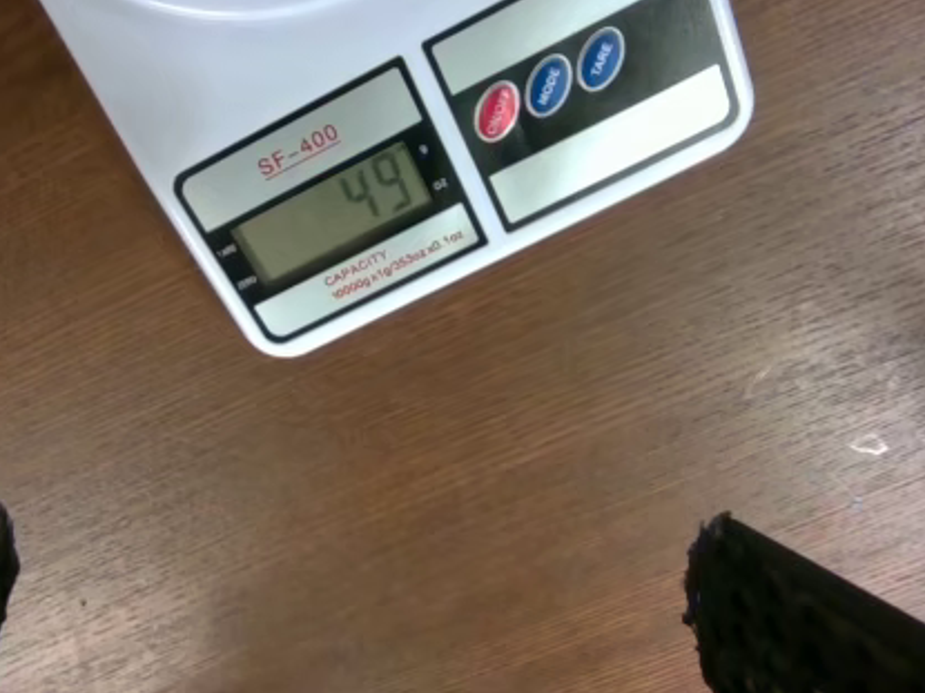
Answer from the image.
### How much approach distance remains between the fingertips and the white scale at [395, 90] in cm? Leave out the unit.
11.8

### how far left right up down to get on the white scale
Use cm. Leave out the unit. Positive means right and up.
[+0.8, +3.8]

